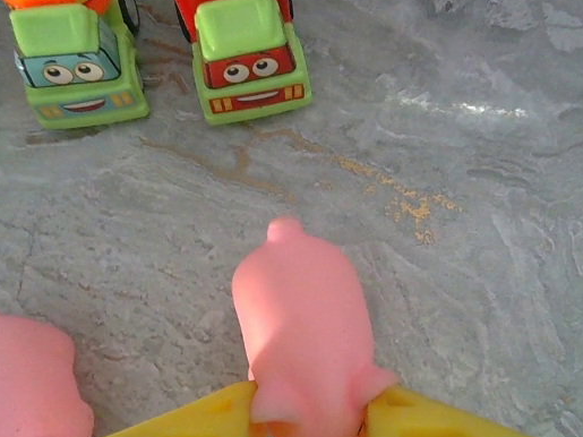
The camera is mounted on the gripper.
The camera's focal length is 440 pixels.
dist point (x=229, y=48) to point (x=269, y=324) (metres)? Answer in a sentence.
The distance of point (x=229, y=48) from point (x=269, y=324) is about 0.063 m.
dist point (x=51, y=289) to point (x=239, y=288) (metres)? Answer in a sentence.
The distance of point (x=51, y=289) from point (x=239, y=288) is about 0.061 m.
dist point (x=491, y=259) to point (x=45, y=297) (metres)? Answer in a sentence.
The distance of point (x=491, y=259) from point (x=45, y=297) is about 0.121 m.
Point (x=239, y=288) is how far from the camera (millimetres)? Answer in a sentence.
The depth of point (x=239, y=288) is 96 mm.
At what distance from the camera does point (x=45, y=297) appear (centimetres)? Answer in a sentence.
Looking through the camera, point (x=45, y=297) is about 12.2 cm away.
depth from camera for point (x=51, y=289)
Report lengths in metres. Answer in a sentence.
Seen from the camera, point (x=51, y=289) lies at a depth of 0.122 m.
